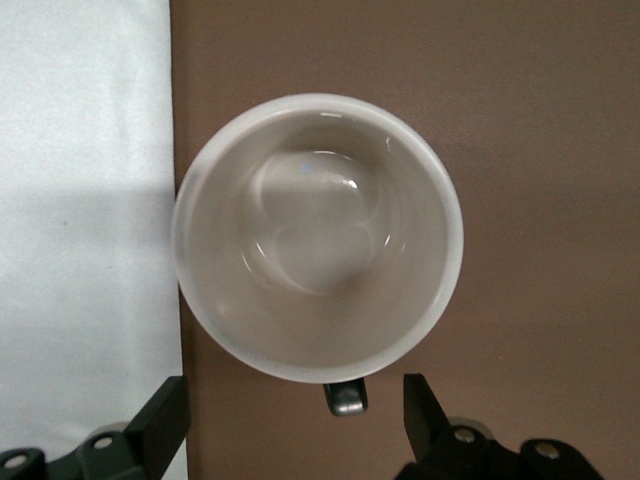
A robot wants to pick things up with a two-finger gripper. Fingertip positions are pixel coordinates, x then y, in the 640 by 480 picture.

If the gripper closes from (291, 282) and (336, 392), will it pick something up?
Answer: Yes

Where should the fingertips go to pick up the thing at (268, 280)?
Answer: [[340, 284], [424, 352]]

